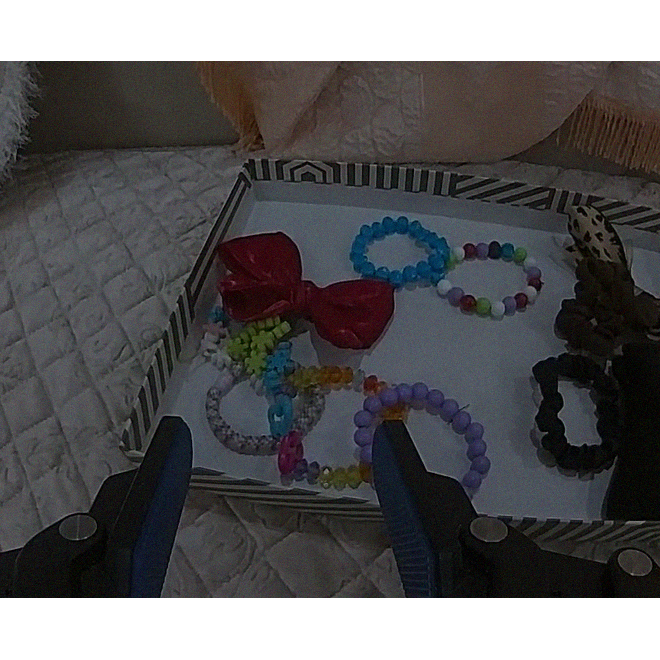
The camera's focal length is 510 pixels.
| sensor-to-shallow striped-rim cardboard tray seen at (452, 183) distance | 33 centimeters |
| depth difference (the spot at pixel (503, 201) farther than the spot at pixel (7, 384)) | 6 centimeters |
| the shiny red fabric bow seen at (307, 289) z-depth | 29 centimeters |
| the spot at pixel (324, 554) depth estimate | 22 centimeters |
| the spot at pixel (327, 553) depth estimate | 22 centimeters |
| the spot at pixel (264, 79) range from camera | 38 centimeters |
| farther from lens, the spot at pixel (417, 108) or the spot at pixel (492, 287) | the spot at pixel (417, 108) |
